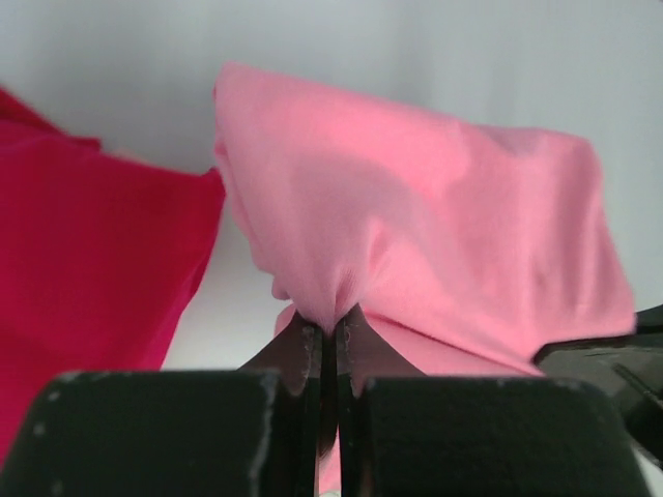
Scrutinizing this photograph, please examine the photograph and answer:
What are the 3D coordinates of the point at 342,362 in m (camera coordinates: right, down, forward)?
(0.001, 0.024, 0.082)

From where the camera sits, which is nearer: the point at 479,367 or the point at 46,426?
the point at 46,426

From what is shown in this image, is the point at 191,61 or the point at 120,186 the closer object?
the point at 120,186

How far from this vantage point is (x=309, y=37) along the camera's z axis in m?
0.331

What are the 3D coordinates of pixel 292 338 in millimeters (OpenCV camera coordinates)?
(-11, 22, 98)

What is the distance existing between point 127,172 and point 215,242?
0.271ft

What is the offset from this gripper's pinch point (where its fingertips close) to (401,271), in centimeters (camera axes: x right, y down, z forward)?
(2.7, -0.8, 0.7)

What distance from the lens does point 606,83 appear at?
0.486 metres

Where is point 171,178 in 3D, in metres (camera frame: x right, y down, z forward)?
(-0.112, -0.046, 0.272)

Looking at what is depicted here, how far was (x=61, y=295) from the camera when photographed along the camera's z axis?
255 mm

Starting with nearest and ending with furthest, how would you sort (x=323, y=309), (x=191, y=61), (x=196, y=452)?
(x=196, y=452) < (x=323, y=309) < (x=191, y=61)

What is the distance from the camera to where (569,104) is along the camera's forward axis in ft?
1.516

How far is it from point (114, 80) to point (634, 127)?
1.918ft

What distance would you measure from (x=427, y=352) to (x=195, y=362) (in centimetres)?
21.8

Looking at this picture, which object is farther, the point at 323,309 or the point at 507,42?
the point at 507,42

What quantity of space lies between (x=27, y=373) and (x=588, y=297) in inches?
13.06

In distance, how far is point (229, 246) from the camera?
0.321 meters

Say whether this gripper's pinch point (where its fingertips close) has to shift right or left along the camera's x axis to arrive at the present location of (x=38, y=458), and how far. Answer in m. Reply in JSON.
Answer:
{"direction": "left", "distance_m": 0.021}

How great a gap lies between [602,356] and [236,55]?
12.14 inches

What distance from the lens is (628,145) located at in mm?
512

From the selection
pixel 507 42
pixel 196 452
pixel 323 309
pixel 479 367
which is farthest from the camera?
pixel 507 42

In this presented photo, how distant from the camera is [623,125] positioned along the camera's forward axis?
1.656 ft

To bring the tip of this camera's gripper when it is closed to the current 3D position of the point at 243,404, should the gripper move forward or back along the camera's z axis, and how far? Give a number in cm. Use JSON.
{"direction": "back", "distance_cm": 11.6}

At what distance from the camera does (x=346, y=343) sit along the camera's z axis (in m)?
0.094

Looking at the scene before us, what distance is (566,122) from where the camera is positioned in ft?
1.516

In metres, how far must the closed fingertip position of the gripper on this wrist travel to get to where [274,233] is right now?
0.033
